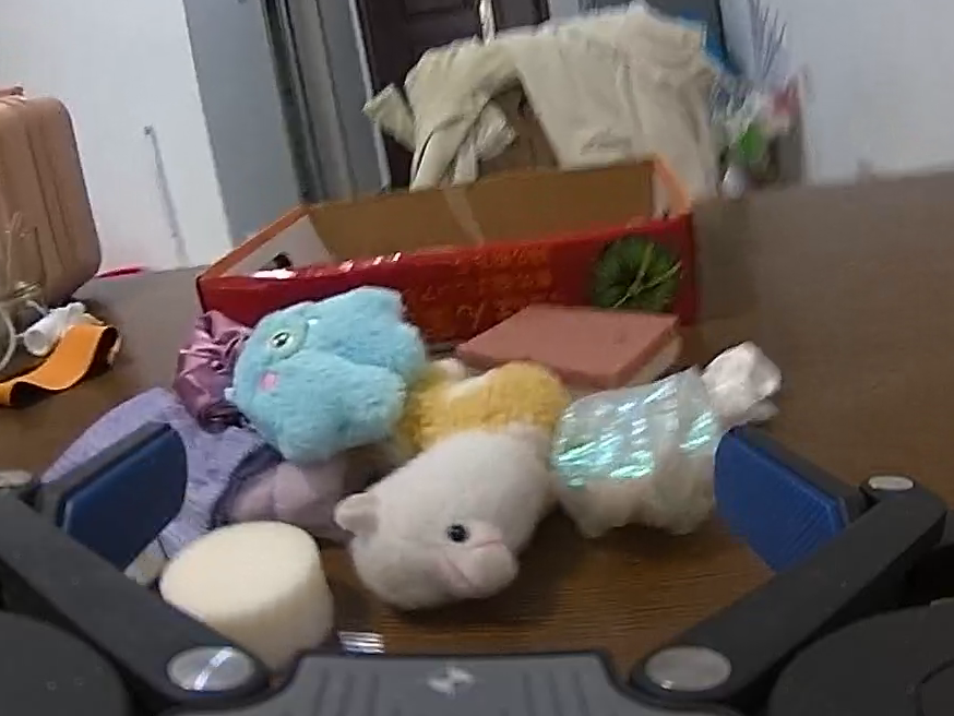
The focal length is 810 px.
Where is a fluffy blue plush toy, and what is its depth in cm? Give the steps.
Pixel: (332, 370)
Endpoints: (239, 410), (422, 341)
Span in the image = √((422 - 239)² + (410 - 341)²) = 196 px
Actual span ≈ 8.4 cm
Distance = focal length × actual span / span in the image = 810 × 8.4 / 196 = 34.7 cm
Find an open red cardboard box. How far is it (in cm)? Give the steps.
Pixel: (485, 283)
Endpoints: (197, 284), (695, 239)
Span in the image = √((695 - 197)² + (284 - 239)²) = 500 px
Actual span ≈ 31.9 cm
Distance = focal length × actual span / span in the image = 810 × 31.9 / 500 = 51.7 cm
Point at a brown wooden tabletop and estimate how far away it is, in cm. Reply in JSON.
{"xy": [943, 359], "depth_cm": 36.7}
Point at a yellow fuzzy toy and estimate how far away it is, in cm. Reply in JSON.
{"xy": [490, 403], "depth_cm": 30.9}
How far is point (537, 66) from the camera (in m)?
1.288
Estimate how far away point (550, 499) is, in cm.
29.0
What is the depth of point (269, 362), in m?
0.343
